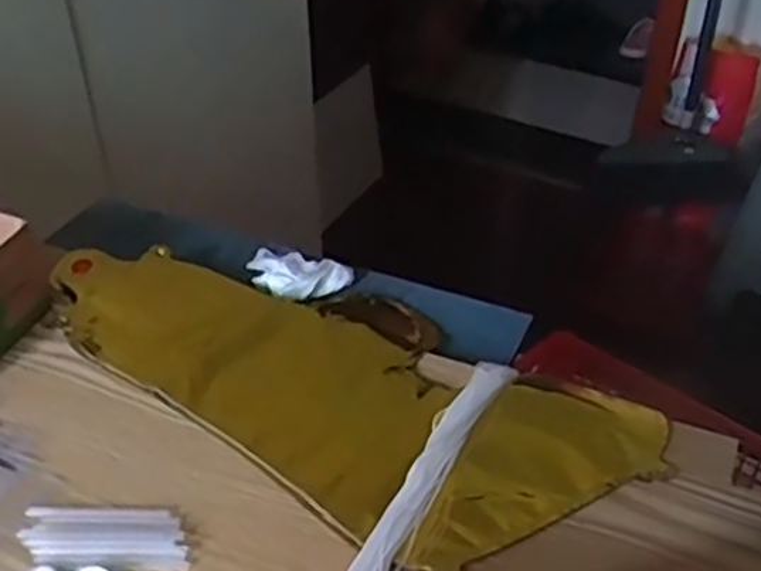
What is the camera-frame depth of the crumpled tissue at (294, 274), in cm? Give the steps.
Edge pixels: (247, 263), (348, 286)
True size across the view ≈ 8.0 cm
Size in pixels = √((348 − 247)² + (286 − 263)²) = 104 px
Focal length ≈ 890 px
Depth = focal length × true size ÷ size in pixels = 890 × 8.0 ÷ 104 = 68.5 cm
